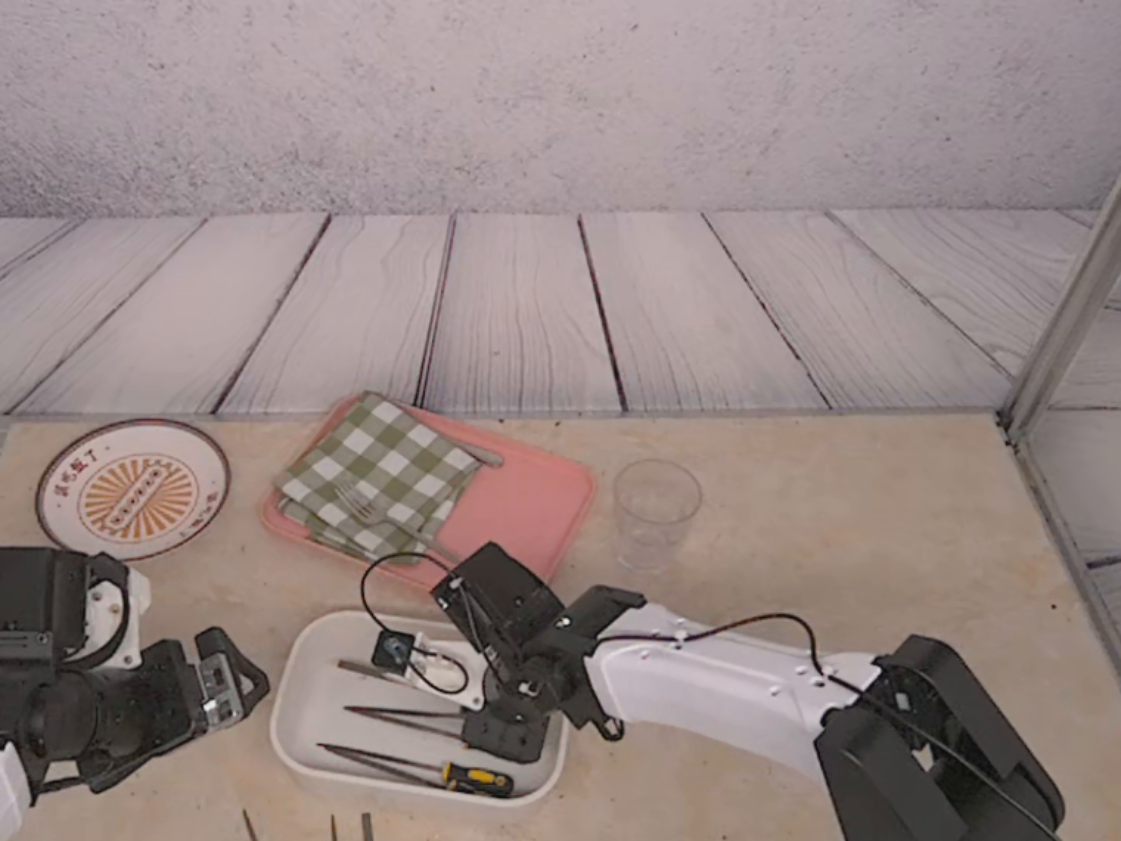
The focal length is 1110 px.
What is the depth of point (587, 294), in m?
1.154
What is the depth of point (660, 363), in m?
1.222
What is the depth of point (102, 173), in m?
1.047
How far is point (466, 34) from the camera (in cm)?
95.1
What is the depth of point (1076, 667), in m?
1.043
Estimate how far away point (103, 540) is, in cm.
112.9
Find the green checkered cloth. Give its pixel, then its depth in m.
(379, 478), 1.160 m
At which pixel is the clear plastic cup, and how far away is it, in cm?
(652, 497), 111.8 cm
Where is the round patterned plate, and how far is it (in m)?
(136, 486), 1.175 m
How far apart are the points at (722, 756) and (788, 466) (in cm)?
36.5
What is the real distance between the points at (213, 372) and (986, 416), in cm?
86.5
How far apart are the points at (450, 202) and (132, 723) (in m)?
0.601
